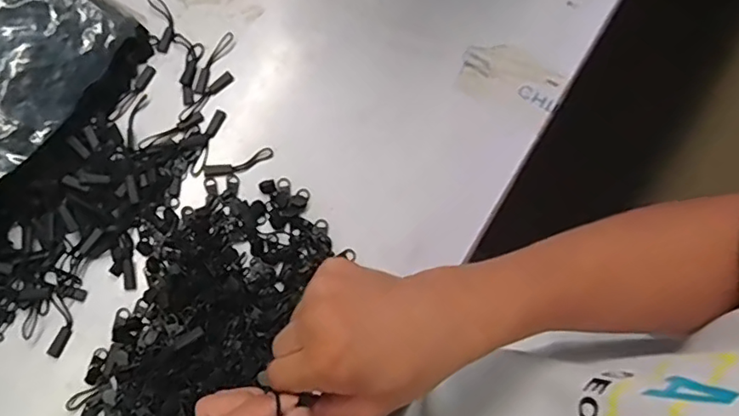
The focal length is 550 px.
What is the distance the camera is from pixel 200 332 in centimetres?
39.2

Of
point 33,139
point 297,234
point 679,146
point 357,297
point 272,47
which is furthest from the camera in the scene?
point 679,146

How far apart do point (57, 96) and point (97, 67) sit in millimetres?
39

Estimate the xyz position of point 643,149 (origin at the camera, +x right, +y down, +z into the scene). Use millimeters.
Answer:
(776, -169, 1830)

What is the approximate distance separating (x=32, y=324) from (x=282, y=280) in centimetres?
19.7

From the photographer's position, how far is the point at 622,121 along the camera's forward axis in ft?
6.023

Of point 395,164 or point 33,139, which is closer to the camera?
point 33,139

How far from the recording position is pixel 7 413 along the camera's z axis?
1.311ft

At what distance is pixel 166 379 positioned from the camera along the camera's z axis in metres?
0.385

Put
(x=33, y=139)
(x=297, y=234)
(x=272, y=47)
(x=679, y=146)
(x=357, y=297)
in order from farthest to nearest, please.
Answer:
(x=679, y=146)
(x=272, y=47)
(x=297, y=234)
(x=33, y=139)
(x=357, y=297)

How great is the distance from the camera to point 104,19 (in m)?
0.403

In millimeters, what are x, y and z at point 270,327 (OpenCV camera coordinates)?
(-77, 90, 411)

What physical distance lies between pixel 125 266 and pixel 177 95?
153 mm

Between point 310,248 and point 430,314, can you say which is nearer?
point 430,314

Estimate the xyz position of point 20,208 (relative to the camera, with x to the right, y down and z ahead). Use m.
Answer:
(-0.274, 0.000, 0.393)

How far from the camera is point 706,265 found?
362 millimetres

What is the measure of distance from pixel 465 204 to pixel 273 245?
0.168 metres

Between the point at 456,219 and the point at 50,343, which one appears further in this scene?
the point at 456,219

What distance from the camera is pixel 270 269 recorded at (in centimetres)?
43.0

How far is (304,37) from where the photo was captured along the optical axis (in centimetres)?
49.1

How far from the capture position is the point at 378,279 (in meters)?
0.319

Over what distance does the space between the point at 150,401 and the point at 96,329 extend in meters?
0.071

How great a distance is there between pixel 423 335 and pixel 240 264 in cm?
18.5
